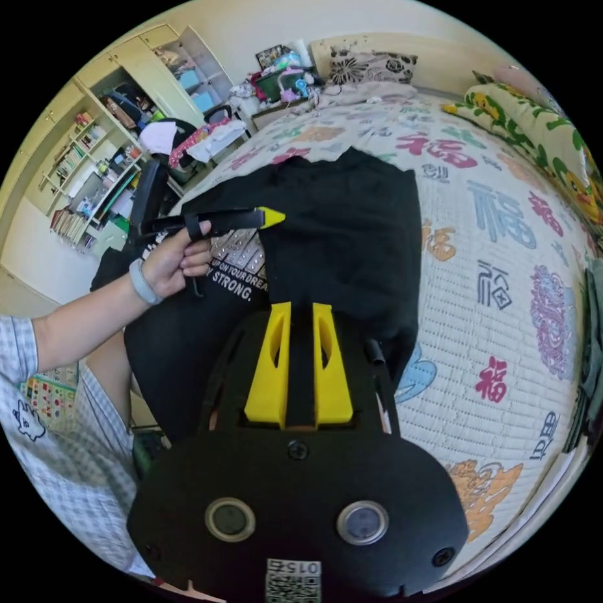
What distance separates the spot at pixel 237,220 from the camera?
Approximately 8.9 in.
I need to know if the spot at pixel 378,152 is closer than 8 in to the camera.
No.
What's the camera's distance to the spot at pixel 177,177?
Approximately 66.3 in.
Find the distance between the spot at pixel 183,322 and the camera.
Approximately 12.0 in.
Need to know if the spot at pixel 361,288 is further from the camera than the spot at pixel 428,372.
Yes.
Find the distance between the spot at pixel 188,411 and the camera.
Approximately 9.3 in.
